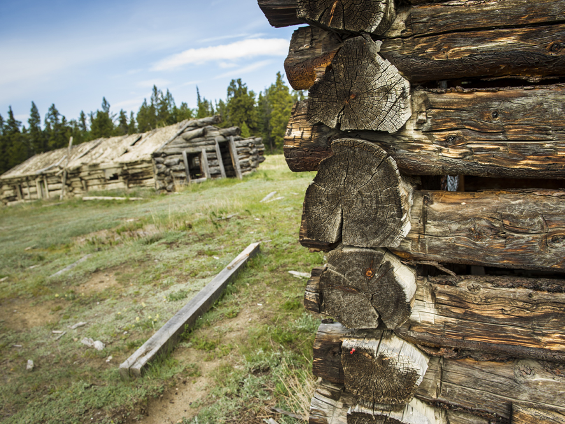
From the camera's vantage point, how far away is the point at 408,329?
2.05 m

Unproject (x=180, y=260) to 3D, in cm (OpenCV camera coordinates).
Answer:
(-189, 90, 628)

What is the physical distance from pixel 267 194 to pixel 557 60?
9582 mm

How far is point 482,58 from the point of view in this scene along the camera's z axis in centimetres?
184

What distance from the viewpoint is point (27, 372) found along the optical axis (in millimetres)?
3609

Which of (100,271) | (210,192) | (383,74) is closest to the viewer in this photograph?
(383,74)

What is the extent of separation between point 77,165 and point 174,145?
6245 mm

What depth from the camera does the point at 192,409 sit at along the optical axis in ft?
9.82

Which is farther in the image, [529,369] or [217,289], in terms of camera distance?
[217,289]

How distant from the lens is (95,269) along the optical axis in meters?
6.31

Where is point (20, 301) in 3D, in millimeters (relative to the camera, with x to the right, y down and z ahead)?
(-4154, 1425, 5358)

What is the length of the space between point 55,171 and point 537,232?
77.8 ft

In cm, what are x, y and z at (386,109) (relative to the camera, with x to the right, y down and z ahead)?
(55, -54, 177)

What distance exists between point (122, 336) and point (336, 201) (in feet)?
11.7

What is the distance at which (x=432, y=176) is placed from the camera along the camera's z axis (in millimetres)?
2494

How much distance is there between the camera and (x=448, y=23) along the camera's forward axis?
1853mm

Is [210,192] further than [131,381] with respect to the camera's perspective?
Yes

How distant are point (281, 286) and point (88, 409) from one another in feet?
8.78

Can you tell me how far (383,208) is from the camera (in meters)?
1.82

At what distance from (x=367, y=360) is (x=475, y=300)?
0.71 m

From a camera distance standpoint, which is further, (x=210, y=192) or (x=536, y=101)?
(x=210, y=192)

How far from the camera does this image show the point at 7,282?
6.28 m

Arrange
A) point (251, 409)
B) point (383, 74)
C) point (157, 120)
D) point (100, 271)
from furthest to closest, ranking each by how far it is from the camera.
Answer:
point (157, 120)
point (100, 271)
point (251, 409)
point (383, 74)
